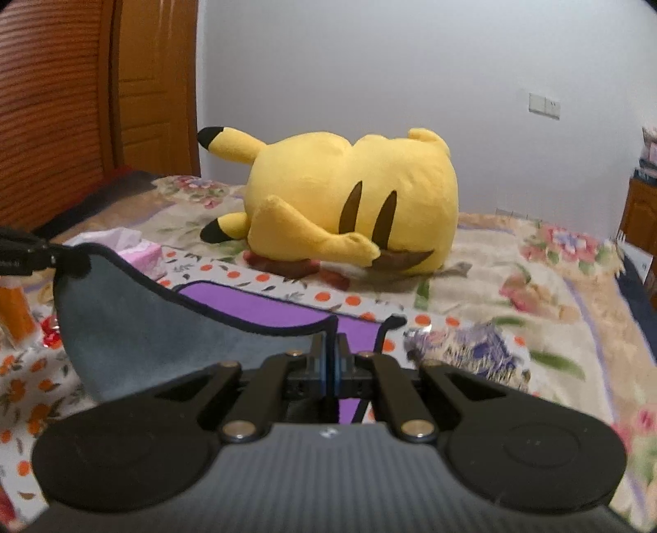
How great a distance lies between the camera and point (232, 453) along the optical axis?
4.8 cm

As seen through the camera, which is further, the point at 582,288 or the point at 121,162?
the point at 121,162

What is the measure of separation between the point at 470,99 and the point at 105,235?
4.850ft

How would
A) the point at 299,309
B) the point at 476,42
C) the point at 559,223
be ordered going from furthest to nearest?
1. the point at 559,223
2. the point at 476,42
3. the point at 299,309

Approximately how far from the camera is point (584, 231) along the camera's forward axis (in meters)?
1.182

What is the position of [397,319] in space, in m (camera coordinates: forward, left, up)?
(0.370, -0.084, -0.063)

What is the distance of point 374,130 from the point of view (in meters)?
1.405

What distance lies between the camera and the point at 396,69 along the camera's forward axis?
3.990 feet

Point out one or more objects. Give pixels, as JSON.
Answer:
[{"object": "towel", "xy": [156, 324]}]

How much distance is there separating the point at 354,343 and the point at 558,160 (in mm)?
1469

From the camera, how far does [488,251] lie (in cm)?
57.8

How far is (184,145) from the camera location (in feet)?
5.383

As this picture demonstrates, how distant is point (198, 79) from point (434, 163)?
183.8 centimetres

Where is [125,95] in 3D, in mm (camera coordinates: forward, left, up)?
(1113, 1058, 894)

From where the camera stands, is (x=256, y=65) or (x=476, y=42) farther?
(x=256, y=65)

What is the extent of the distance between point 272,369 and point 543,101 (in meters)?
1.612

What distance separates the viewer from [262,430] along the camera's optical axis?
5.6cm

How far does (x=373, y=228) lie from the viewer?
17.91 inches
